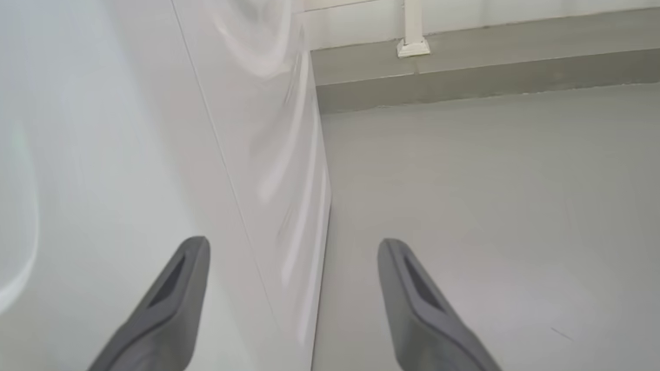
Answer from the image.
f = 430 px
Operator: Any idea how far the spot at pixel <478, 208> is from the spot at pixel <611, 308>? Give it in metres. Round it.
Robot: About 0.23 metres.
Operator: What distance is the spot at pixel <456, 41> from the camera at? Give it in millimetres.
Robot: Roughly 1114 millimetres from the viewpoint.
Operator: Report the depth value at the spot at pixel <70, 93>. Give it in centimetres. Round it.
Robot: I'd say 18 centimetres.
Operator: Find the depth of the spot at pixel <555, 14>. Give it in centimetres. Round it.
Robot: Estimated at 115 centimetres.
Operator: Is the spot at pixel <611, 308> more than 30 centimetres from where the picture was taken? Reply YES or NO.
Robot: YES
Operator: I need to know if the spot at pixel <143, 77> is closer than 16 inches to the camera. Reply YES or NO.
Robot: YES
